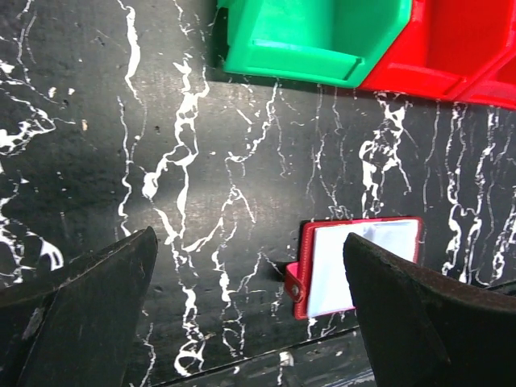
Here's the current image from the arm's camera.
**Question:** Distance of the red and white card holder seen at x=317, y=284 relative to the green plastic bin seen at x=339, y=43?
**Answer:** 9.0 inches

